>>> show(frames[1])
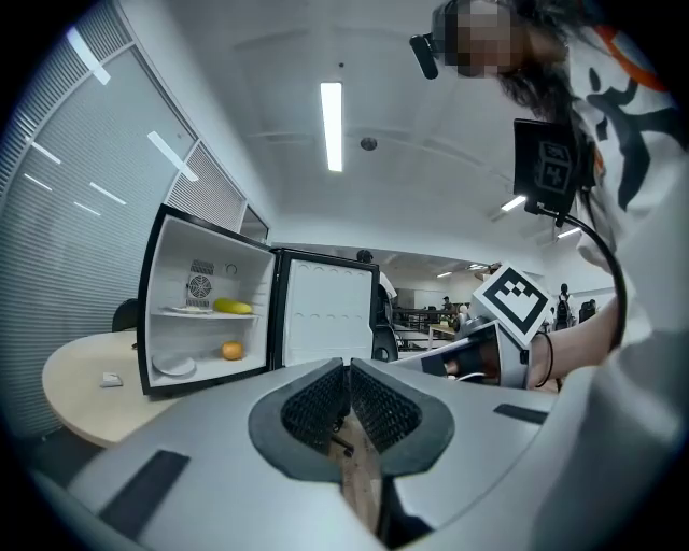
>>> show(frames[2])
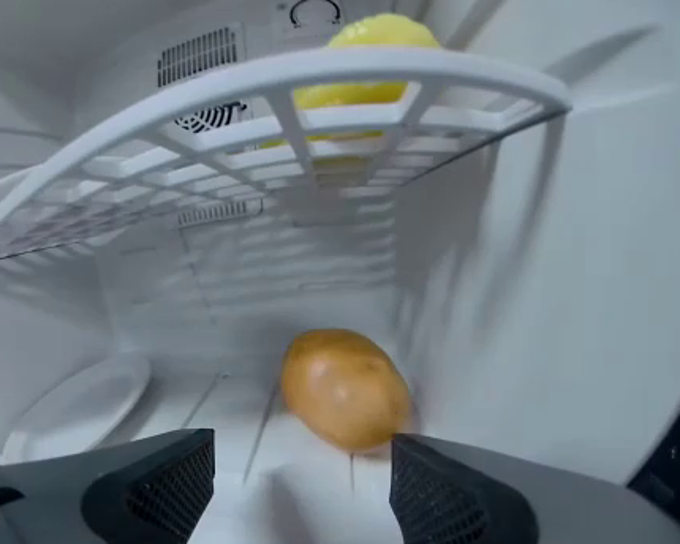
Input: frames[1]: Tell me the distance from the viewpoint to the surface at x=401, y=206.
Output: ~321.4 centimetres
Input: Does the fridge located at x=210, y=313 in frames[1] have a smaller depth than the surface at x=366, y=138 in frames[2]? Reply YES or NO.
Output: NO
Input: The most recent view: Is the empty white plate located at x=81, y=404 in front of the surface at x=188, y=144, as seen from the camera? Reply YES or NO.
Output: NO
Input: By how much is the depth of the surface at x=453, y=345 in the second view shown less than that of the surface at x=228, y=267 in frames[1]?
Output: 47.4 centimetres
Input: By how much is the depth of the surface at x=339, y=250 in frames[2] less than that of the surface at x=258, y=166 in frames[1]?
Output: 194.2 centimetres
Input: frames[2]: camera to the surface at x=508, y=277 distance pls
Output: ~7.8 centimetres
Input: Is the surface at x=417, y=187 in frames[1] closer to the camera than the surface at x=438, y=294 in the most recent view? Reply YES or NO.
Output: NO
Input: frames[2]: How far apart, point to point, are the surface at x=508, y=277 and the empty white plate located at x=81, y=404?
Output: ~30.1 centimetres
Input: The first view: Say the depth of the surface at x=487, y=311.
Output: ~11.5 centimetres
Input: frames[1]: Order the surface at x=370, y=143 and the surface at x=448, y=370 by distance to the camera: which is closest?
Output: The surface at x=448, y=370
